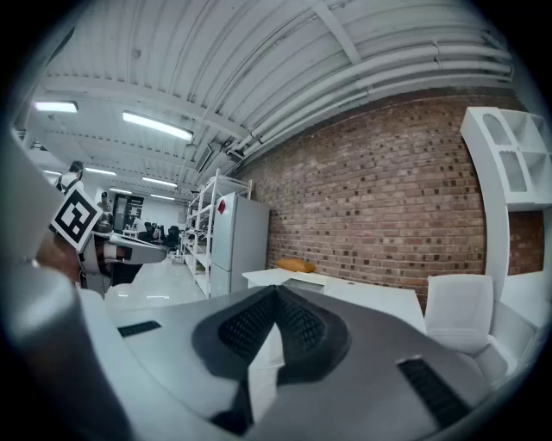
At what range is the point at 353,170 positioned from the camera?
1089mm

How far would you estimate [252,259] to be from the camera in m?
1.50

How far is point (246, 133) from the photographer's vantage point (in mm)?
2044

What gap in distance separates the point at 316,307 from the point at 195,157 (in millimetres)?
3965

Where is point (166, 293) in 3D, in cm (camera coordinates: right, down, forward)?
(-201.1, 131.0, 174.3)

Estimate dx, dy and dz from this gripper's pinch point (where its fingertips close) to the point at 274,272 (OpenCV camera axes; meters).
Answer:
(-0.026, 0.436, 1.075)

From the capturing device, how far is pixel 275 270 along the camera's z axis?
1253 millimetres

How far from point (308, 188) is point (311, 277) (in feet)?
3.10

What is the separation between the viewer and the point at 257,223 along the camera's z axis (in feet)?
5.19

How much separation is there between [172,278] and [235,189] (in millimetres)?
2565

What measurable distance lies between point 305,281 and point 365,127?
155.1 cm

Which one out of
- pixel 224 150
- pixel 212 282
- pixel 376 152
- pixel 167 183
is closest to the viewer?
pixel 376 152

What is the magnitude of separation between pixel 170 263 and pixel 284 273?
431.0cm

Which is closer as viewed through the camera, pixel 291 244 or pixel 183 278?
pixel 291 244

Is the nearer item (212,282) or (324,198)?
(324,198)

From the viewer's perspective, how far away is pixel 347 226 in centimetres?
108.1

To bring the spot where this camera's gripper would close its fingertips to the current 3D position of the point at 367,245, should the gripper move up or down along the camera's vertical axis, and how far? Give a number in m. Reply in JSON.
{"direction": "down", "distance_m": 0.144}

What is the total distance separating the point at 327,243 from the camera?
46.89 inches

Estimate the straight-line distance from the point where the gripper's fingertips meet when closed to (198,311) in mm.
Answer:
62

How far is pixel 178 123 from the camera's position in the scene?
5.711 feet

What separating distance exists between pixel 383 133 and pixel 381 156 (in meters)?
0.26

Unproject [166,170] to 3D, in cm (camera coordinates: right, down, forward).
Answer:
(-371.2, -169.1, 336.0)

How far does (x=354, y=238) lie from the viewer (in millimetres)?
1020

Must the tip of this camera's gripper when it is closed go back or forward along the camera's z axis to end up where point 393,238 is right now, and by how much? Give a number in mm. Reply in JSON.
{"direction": "forward", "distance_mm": 694}

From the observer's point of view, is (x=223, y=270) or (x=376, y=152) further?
(x=223, y=270)

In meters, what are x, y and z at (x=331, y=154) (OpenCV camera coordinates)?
(0.582, -0.725, 1.269)

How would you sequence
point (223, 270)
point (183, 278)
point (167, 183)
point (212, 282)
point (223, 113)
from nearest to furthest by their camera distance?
1. point (223, 270)
2. point (212, 282)
3. point (223, 113)
4. point (183, 278)
5. point (167, 183)
